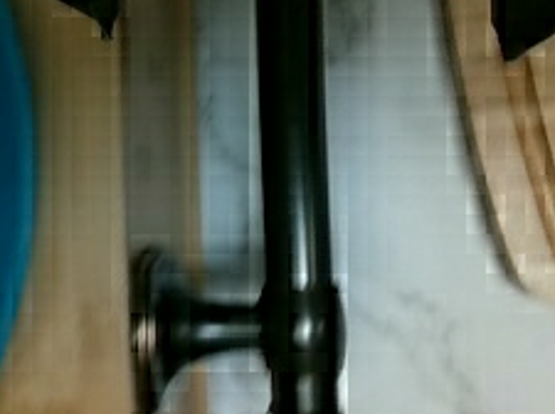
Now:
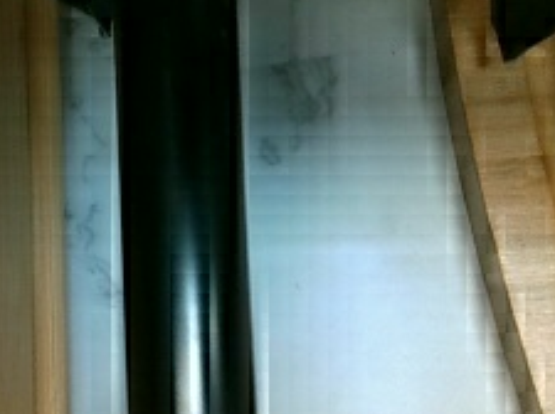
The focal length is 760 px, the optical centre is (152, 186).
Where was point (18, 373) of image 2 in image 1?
[177, 189]
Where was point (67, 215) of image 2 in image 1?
[194, 100]
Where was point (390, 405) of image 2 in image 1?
[405, 213]
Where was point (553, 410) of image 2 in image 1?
[504, 206]
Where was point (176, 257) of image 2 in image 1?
[290, 98]
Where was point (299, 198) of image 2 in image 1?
[348, 85]
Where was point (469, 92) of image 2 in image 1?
[458, 12]
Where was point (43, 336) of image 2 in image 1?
[186, 172]
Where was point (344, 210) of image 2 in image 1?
[377, 92]
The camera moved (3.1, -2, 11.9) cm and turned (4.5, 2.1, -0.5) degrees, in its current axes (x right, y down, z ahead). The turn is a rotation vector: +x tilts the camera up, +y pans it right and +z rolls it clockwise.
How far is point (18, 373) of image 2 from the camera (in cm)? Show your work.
Same point in image 1: (177, 189)
Lens distortion: small
With the camera's turn undone = (177, 189) rotated by (-4.5, -2.1, 0.5) degrees = (149, 249)
Parallax in x = 149 - 18 = 131 px
Pixels from centre = 149 - 152 = -3 px
Depth = (focal length * move right - pixels from centre * move ahead) / parallax = (760 * 3.1 - (-3) * 11.9) / 131 = (2356 - (-35.7)) / 131 = 2391.7 / 131 = 18.3 cm
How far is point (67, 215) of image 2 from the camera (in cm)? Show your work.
Same point in image 1: (194, 100)
Lens distortion: small
With the camera's turn undone = (194, 100) rotated by (-4.5, -2.1, 0.5) degrees = (166, 160)
Parallax in x = 166 - 67 = 99 px
Pixels from centre = 166 - 152 = 14 px
Depth = (focal length * move right - pixels from centre * move ahead) / parallax = (760 * 3.1 - 14 * 11.9) / 99 = (2356 - 166.6) / 99 = 2189.4 / 99 = 22.1 cm
